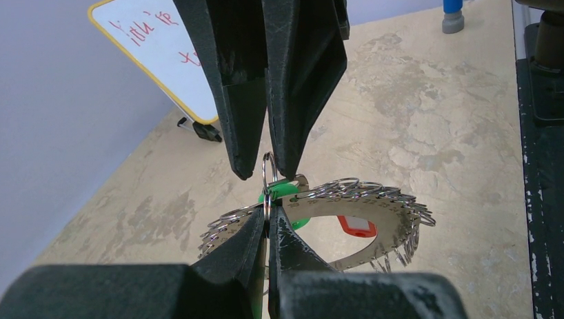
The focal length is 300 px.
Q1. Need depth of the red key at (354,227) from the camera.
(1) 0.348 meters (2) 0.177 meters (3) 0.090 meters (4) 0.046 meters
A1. (2) 0.177 meters

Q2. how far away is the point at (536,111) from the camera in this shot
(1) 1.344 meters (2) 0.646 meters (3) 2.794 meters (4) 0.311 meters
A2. (4) 0.311 meters

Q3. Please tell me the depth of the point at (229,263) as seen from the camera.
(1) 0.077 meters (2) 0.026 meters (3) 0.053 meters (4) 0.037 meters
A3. (1) 0.077 meters

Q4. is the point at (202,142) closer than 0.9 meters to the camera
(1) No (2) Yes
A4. (2) Yes

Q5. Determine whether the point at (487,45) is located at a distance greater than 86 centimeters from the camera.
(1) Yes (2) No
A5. (2) No

